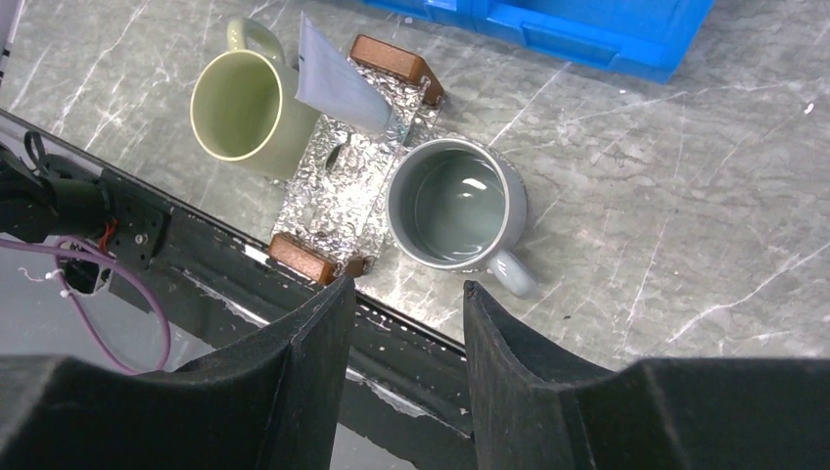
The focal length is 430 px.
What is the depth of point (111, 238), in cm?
48.2
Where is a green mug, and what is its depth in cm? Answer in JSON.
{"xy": [252, 122], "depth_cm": 41.9}
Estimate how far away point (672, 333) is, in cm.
33.5
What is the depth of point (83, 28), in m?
0.511
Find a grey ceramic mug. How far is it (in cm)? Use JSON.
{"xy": [456, 198], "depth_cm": 37.2}
